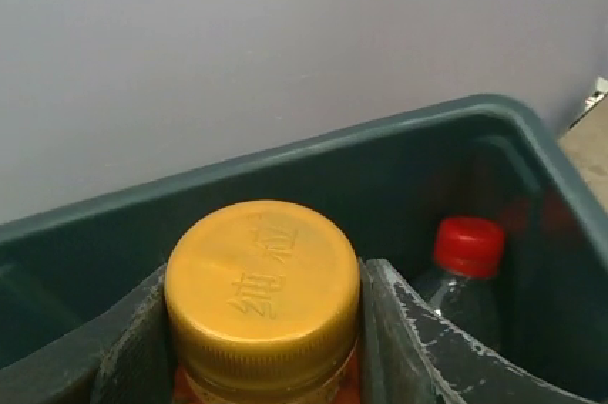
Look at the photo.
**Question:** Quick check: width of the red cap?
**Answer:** Around 3.1 cm, I'd say.

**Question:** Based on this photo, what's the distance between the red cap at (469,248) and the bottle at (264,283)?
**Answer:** I'd say 19.6 cm.

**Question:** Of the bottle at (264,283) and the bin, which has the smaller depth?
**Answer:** The bottle is closest.

